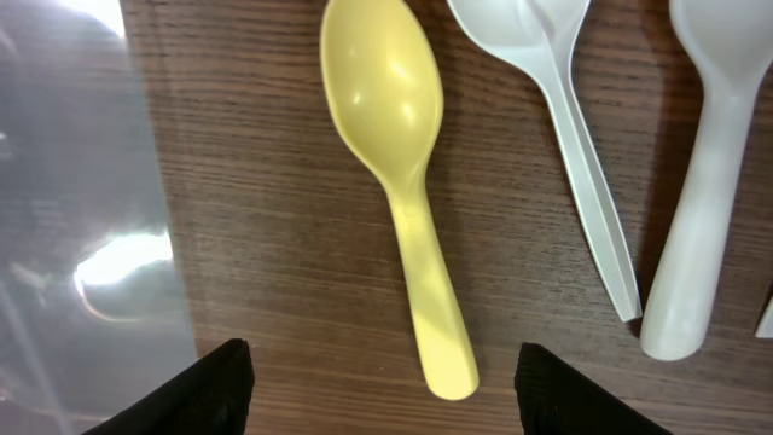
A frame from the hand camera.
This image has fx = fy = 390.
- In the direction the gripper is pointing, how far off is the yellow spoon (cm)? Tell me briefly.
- Roughly 4.5cm.
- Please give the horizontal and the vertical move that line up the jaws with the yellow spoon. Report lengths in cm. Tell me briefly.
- Correction is 0.1cm to the left and 6.3cm up.
